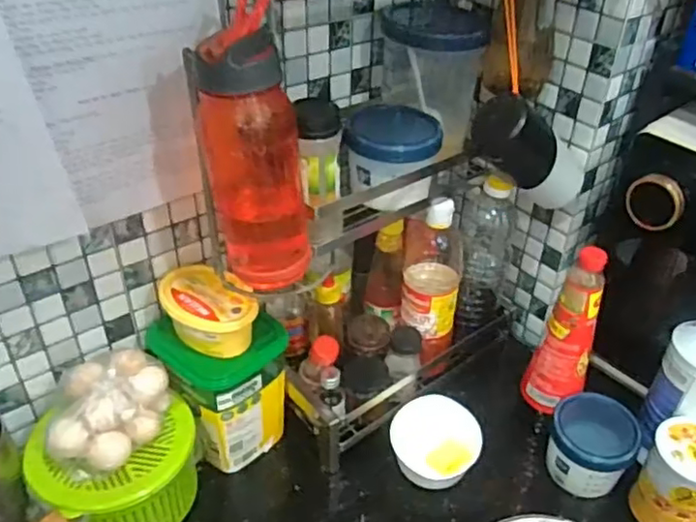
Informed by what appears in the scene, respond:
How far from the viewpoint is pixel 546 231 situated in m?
0.85

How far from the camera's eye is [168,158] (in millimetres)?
637

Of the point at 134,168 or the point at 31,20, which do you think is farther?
the point at 134,168

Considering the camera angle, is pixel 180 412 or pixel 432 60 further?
pixel 432 60

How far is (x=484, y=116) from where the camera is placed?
67.8cm

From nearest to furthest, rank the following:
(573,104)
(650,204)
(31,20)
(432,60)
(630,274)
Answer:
1. (31,20)
2. (650,204)
3. (573,104)
4. (432,60)
5. (630,274)

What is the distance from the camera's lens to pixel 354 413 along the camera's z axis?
769 mm

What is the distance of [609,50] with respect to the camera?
2.246ft

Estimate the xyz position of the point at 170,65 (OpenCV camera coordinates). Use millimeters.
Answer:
(-152, -171, 588)

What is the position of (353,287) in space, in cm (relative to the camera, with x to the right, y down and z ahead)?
(1.2, 3.6, 86.7)

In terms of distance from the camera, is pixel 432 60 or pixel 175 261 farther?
pixel 432 60

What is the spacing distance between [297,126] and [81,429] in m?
0.35

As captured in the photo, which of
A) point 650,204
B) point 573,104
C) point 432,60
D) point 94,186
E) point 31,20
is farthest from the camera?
point 432,60

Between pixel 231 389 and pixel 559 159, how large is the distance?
47.0cm

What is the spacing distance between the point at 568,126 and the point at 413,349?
32.6 centimetres

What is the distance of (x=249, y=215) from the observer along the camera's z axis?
1.901 ft

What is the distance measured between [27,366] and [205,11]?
1.312 feet

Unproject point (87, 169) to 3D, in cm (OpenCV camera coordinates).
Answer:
(-22.4, -7.9, 59.0)

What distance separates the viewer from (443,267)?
30.83 inches

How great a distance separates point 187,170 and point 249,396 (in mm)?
252

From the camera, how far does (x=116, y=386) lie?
64.7cm

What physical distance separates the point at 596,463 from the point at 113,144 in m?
0.60

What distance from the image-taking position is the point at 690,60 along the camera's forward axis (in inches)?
27.33
